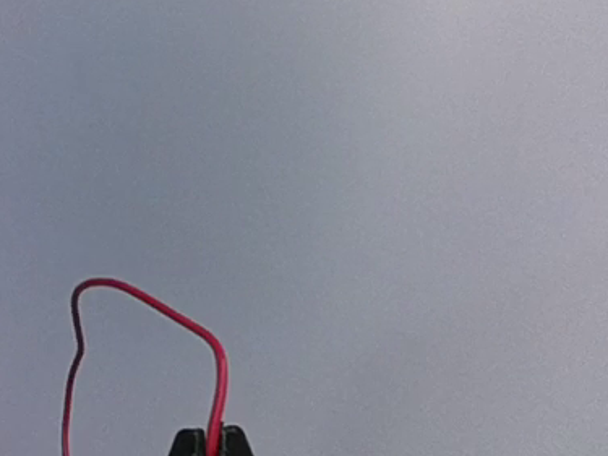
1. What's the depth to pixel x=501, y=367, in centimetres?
39.0 cm.
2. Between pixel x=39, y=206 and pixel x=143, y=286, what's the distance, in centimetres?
12.9 cm.
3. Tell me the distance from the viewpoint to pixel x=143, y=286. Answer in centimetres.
45.1 cm.
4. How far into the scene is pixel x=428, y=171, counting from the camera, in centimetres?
39.8 cm.
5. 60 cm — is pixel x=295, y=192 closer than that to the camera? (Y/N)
Y.
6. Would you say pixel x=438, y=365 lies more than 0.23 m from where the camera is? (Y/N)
Y.
